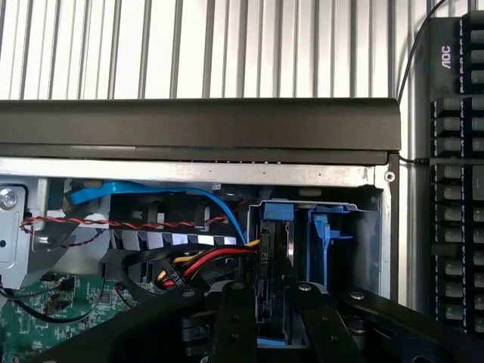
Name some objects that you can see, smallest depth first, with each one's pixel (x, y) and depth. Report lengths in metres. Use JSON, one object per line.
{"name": "blue drive bracket", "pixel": [272, 211], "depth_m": 0.163}
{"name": "blue drive bracket", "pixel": [319, 215], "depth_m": 0.180}
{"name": "black keyboard", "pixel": [456, 70], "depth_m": 0.288}
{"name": "green circuit board", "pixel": [23, 336], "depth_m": 0.331}

